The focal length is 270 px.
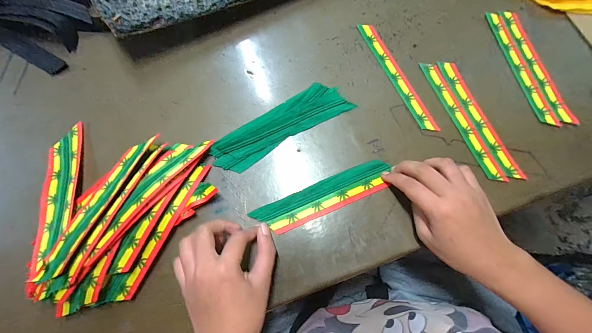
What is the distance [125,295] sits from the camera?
296mm

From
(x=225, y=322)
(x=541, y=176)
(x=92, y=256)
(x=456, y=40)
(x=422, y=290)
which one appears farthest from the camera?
(x=422, y=290)

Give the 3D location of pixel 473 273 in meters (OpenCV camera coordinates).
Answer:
(0.169, 0.102, 0.260)

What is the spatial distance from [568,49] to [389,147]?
11.18 inches

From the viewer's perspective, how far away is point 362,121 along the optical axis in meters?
0.348

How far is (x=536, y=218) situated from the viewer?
0.711 meters

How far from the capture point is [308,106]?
13.53 inches

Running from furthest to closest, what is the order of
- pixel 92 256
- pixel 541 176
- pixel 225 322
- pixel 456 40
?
pixel 456 40, pixel 541 176, pixel 92 256, pixel 225 322

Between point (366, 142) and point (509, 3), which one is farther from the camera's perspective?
point (509, 3)

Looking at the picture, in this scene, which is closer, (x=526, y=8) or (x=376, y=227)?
(x=376, y=227)

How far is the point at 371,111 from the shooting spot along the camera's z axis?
351 millimetres

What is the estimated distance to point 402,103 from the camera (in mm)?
352

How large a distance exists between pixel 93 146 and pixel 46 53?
0.537 feet

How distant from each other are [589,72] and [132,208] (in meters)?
0.589

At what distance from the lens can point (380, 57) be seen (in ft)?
1.209

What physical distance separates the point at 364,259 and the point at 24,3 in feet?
1.830

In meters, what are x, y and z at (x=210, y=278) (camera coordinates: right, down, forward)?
(-0.076, 0.099, 0.241)

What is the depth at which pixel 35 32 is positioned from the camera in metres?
0.377

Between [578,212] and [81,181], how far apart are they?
94.0 centimetres

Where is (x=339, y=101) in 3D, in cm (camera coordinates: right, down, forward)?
(5.5, -8.4, 35.0)

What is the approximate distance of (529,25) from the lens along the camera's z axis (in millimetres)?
377

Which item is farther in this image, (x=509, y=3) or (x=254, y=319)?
(x=509, y=3)

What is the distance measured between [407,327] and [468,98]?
286 mm
